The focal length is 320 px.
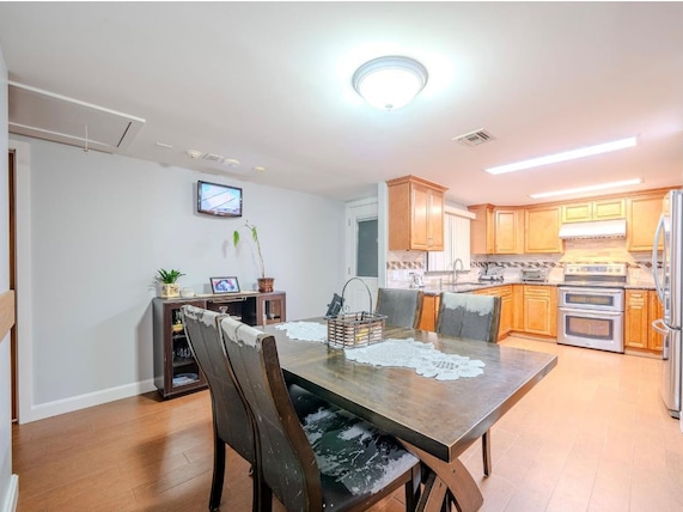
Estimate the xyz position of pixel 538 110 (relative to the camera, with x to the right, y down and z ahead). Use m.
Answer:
(1.25, -0.92, 1.98)

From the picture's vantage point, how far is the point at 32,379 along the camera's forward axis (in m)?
2.60

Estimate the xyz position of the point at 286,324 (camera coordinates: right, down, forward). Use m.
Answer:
(-0.39, 0.50, 2.38)

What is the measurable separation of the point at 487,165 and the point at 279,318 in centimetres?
270

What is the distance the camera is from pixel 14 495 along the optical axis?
1.69 meters

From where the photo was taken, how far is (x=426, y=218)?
3.81 meters

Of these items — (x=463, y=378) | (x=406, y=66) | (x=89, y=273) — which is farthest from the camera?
(x=89, y=273)

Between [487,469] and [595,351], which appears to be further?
[595,351]

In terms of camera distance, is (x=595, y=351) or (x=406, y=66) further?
(x=595, y=351)

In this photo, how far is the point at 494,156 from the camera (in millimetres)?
2830

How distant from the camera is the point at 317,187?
163 inches

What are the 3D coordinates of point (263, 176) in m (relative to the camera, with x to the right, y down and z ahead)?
(-0.86, -0.89, 3.67)

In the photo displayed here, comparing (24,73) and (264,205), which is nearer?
(24,73)

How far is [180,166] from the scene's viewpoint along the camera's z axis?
3342 mm

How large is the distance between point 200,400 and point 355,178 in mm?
2694

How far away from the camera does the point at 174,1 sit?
124cm

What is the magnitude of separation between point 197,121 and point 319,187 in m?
2.00

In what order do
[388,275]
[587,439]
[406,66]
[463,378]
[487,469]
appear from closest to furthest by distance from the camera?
[463,378] < [406,66] < [487,469] < [587,439] < [388,275]

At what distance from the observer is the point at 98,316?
2.90m

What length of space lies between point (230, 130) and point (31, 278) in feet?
6.33

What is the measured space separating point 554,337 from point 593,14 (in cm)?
459

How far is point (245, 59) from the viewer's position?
157 cm

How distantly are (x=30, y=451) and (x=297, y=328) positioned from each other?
185cm
